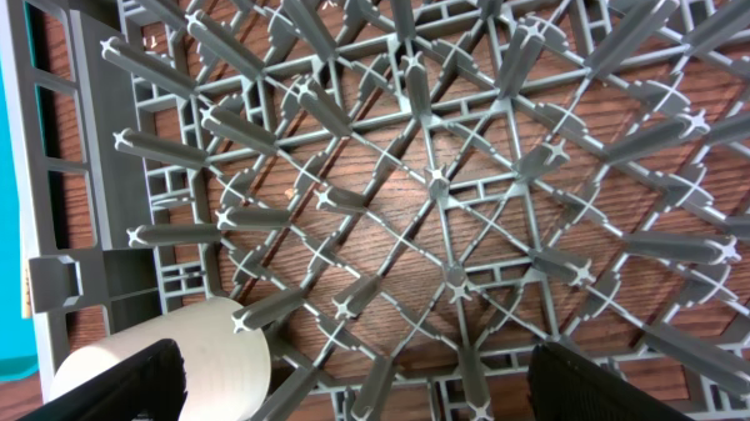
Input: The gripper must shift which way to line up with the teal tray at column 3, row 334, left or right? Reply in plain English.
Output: Left for the teal tray.
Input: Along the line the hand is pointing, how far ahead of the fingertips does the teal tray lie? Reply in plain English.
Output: Roughly 19.2 centimeters ahead of the tips.
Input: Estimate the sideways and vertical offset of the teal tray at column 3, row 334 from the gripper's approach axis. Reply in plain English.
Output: You'd move 29.9 centimeters left and 16.1 centimeters down.
